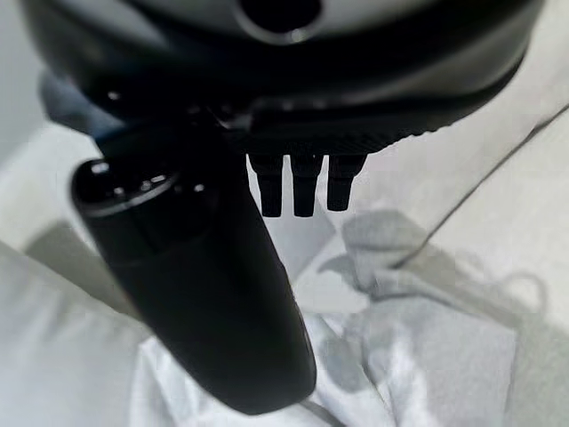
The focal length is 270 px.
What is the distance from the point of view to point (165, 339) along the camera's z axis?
0.239 ft

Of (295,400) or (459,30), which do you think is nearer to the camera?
(459,30)

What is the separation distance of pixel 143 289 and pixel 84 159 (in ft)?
1.233

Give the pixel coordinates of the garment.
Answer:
(419, 338)

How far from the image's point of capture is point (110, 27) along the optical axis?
0.047m

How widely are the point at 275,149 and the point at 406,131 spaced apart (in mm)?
39

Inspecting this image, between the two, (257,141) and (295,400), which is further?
(295,400)

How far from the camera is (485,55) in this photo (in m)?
0.072

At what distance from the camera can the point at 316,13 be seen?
0.151 ft

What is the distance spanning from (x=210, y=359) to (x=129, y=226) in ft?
0.156

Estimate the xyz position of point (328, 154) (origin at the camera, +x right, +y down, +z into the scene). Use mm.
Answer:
(13, -20, 79)

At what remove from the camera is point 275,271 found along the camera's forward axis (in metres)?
0.074

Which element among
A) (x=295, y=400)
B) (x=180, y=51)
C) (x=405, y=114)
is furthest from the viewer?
(x=295, y=400)

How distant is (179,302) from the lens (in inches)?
2.53

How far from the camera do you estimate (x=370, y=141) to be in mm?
77

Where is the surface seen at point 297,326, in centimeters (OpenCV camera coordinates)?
(0.4, 3.4, 8.7)

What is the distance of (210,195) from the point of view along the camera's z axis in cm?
5.5

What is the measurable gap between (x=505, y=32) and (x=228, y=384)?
14.0 centimetres
